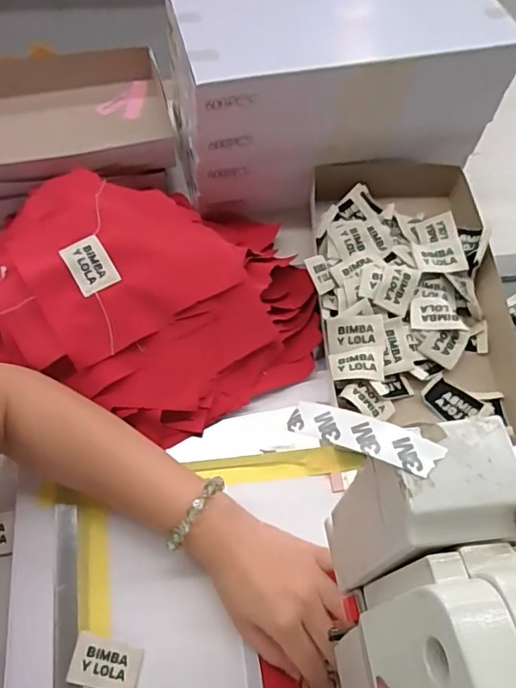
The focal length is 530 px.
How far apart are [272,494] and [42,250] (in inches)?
11.19

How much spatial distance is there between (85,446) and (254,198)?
1.147 feet

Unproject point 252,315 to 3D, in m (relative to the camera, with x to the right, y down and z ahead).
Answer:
(-0.007, -0.022, 0.482)

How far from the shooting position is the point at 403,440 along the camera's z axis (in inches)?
7.85

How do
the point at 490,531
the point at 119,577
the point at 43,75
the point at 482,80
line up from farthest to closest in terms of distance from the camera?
the point at 43,75 → the point at 482,80 → the point at 119,577 → the point at 490,531

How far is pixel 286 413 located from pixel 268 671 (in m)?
0.205

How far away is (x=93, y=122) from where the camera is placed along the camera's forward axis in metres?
0.655

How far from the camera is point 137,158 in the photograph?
583 mm

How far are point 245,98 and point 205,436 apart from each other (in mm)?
299

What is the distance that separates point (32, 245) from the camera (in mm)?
457

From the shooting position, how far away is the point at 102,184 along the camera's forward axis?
0.500 m

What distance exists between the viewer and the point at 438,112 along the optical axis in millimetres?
569

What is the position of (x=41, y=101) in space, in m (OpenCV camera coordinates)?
(-0.259, -0.280, 0.657)

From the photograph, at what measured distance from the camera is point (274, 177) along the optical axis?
59.6cm

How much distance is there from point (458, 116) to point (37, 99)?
464 mm

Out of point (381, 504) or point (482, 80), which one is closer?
point (381, 504)

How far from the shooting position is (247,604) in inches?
13.43

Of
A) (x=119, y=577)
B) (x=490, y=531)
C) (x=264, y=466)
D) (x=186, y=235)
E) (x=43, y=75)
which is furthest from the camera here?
(x=43, y=75)

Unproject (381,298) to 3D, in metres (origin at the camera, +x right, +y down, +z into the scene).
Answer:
(0.111, -0.037, 0.517)

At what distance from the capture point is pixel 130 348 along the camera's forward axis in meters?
0.437

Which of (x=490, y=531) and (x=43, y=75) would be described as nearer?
(x=490, y=531)

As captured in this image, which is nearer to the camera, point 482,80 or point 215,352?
point 215,352

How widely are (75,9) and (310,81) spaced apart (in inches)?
26.45
